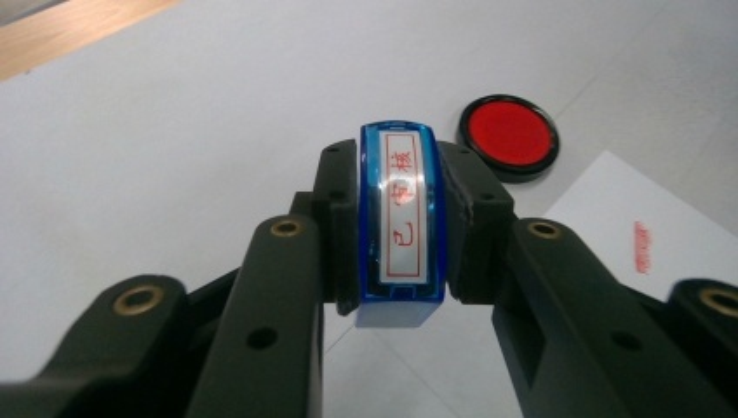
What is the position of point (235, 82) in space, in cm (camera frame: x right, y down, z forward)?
(-9.9, -9.4, 28.0)

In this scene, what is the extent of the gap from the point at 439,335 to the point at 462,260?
121mm

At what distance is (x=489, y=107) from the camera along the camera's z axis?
0.27 metres

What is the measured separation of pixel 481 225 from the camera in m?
0.09

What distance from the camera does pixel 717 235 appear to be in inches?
9.34

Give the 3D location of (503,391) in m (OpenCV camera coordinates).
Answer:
(0.067, 0.090, 0.187)

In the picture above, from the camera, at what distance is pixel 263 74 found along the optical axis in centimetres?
28.6

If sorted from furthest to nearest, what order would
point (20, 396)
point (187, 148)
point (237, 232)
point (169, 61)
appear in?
point (169, 61) > point (187, 148) > point (237, 232) > point (20, 396)

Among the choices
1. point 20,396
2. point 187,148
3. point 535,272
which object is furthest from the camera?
point 187,148

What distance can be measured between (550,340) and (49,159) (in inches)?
11.69

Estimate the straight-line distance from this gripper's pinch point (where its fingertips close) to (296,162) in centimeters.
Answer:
15.2

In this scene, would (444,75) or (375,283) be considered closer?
(375,283)

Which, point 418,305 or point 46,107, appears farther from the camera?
point 46,107

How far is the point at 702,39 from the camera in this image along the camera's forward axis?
1.099 feet

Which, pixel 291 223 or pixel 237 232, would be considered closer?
pixel 291 223

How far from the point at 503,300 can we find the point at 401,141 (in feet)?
0.17

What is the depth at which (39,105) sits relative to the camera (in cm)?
25.9

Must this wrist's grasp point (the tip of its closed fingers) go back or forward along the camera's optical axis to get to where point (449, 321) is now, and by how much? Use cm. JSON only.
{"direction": "forward", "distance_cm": 9.5}

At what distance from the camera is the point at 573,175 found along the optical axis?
0.834ft

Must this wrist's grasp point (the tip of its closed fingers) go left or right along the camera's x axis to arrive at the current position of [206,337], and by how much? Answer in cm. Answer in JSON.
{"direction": "left", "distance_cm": 3.4}

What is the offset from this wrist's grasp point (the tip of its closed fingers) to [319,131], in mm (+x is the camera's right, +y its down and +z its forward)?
(-39, -49, 154)

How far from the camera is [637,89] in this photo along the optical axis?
29.9 centimetres

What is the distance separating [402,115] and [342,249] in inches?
7.92

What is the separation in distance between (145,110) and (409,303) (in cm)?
25.1

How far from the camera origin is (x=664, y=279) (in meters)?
0.22

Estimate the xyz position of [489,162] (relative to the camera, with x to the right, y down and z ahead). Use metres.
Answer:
(0.077, -0.030, 0.241)

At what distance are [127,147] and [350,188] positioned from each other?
222 millimetres
